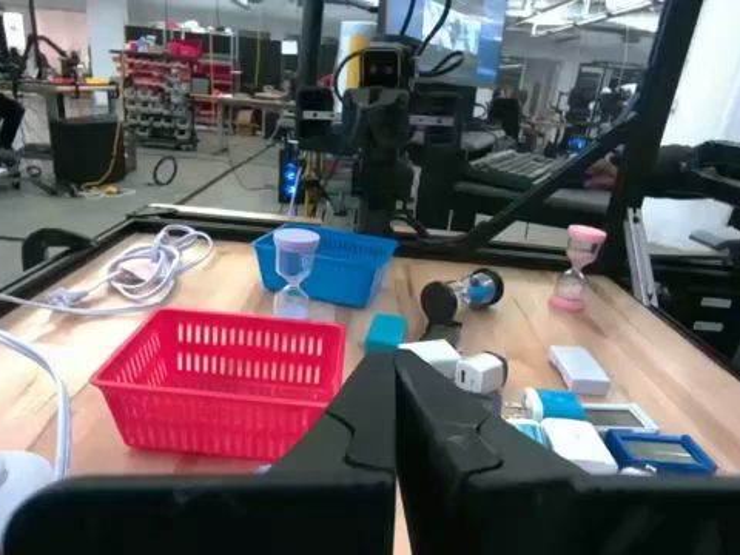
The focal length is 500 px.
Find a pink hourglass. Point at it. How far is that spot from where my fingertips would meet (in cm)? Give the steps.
Where the fingertips would meet: at (396, 369), depth ≈ 11.0 cm
Pink hourglass: at (586, 238), depth ≈ 59.9 cm
Forward = object depth - fingertip depth = 59.9 - 11.0 = 48.9 cm
Right of the fingertips ≈ 27.5 cm
Down from the fingertips ≈ -7.2 cm
Total distance = √(forward² + right² + down²) = √(48.9² + 27.5² + (-7.2)²) = 56.6 cm
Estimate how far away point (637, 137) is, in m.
0.693
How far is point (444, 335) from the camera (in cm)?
50.8
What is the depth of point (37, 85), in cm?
383.7
